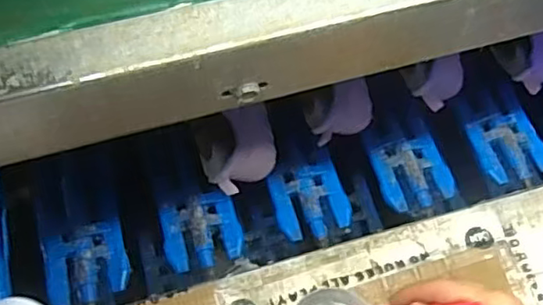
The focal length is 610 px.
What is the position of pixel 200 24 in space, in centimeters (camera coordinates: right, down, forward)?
(-4.5, -8.1, 39.1)

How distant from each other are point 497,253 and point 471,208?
0.201 feet

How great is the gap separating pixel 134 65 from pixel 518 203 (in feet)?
1.733

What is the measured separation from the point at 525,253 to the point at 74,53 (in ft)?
1.806

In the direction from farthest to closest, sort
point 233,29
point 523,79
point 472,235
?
point 523,79 > point 472,235 > point 233,29

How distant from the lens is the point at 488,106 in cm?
82.4

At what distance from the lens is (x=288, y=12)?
0.394 m

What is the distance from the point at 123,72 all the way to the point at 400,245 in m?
0.440

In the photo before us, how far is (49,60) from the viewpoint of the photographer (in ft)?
1.244

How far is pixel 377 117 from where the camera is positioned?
81.0 centimetres

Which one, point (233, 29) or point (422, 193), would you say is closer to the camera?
point (233, 29)

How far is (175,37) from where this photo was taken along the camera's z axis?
0.386 m

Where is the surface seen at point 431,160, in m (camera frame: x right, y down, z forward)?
(0.211, 0.010, 0.797)

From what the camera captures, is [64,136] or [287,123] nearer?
[64,136]

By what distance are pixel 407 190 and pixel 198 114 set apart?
41.4cm

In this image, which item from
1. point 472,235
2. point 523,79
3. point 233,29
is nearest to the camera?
point 233,29

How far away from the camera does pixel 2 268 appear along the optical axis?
76.4 centimetres

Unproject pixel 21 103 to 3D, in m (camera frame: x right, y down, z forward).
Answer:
(-0.152, -0.030, 0.382)

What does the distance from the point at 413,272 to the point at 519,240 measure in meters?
0.135

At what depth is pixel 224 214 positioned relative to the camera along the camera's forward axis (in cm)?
76.6

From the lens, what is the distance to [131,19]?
0.393 m

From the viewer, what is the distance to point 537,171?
0.788 meters

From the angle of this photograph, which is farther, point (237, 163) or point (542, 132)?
point (542, 132)
